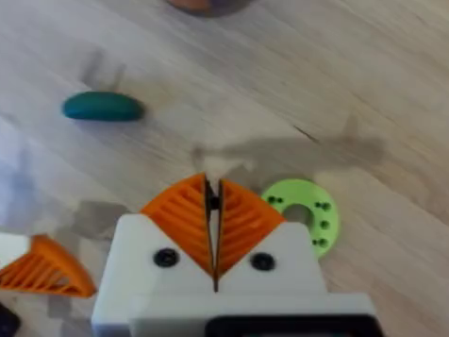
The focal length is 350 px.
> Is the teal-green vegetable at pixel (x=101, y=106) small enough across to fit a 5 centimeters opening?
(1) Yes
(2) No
(1)
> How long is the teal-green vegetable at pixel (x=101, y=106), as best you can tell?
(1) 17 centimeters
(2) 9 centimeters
(2)
